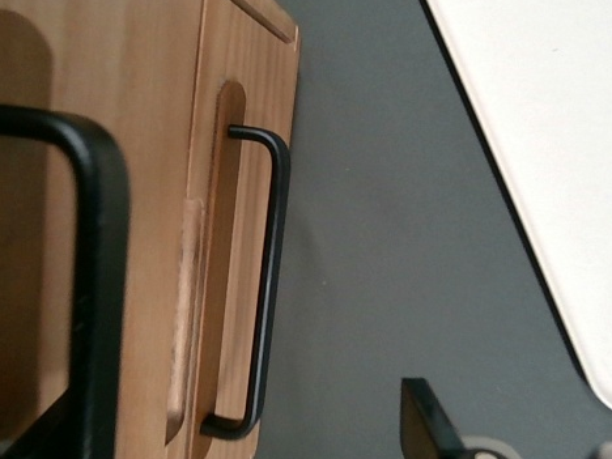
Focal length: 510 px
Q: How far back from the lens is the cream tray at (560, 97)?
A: Roughly 333 mm.
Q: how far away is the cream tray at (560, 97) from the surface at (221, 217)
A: Roughly 235 mm.
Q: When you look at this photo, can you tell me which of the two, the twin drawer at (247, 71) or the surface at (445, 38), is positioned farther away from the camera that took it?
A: The surface at (445, 38).
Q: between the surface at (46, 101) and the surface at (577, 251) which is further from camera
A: The surface at (577, 251).
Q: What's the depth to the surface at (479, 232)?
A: Roughly 359 mm.
